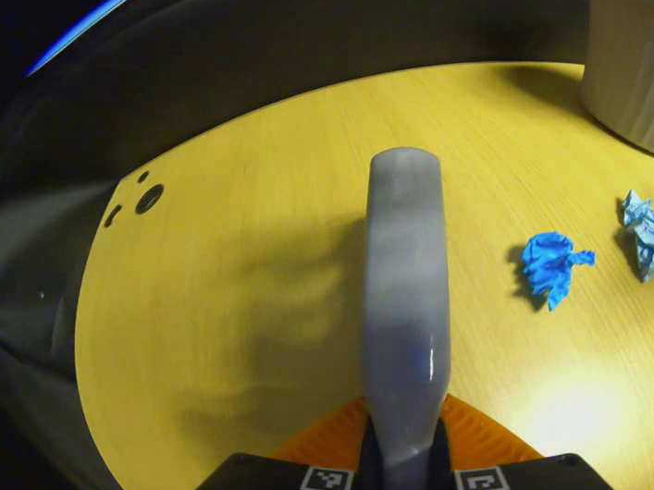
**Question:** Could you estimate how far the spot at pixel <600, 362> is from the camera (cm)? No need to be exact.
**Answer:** about 11 cm

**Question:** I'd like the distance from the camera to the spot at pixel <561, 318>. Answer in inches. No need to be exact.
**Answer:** about 5 in

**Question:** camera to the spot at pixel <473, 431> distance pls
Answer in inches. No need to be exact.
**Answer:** about 3 in

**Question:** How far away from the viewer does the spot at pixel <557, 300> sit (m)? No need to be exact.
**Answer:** about 0.13 m

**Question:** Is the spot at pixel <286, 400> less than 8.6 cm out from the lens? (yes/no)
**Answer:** no

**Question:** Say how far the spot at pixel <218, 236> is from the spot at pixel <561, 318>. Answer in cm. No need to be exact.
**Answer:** about 29 cm

